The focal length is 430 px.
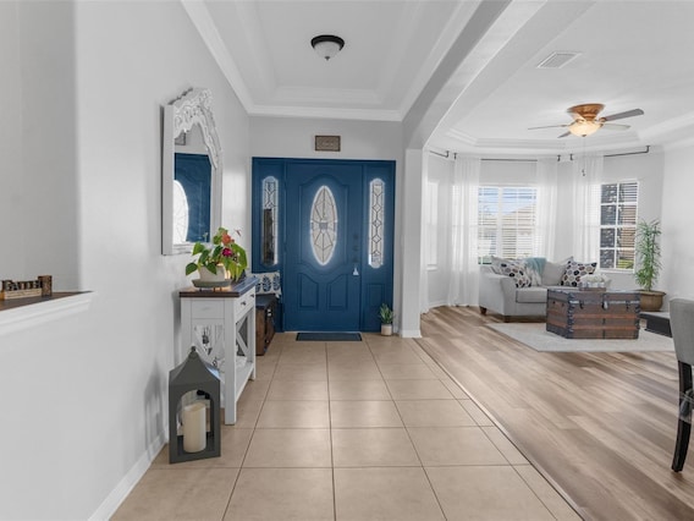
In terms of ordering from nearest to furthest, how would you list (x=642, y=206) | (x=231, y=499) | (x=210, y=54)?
(x=231, y=499) → (x=210, y=54) → (x=642, y=206)

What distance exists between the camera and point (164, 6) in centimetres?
246

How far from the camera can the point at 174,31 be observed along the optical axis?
8.60 feet

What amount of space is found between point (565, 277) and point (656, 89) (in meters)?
3.05

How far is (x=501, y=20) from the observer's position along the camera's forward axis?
2.57 metres

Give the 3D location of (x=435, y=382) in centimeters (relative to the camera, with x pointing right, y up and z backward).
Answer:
(77, -105, -375)

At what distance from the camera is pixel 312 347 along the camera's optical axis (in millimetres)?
4843

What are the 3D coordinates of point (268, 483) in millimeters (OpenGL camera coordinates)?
(-396, -1117, -2157)

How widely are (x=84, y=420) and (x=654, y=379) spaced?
14.5ft

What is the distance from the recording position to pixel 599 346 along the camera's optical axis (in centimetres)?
507

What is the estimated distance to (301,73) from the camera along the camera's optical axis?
4.51 meters

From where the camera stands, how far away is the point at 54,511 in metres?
1.51

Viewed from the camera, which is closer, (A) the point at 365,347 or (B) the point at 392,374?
(B) the point at 392,374

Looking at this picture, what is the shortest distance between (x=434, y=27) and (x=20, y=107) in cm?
282

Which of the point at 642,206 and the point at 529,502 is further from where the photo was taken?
the point at 642,206

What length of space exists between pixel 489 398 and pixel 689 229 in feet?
18.1

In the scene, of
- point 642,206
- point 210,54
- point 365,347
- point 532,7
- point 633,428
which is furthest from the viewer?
point 642,206

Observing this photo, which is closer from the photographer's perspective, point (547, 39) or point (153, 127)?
point (153, 127)

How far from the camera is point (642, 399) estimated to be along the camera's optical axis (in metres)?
3.42

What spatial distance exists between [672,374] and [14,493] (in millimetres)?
4886

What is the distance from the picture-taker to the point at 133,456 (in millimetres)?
2138

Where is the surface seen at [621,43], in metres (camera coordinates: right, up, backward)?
(2.38, 1.88, -3.78)

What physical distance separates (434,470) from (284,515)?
84 cm
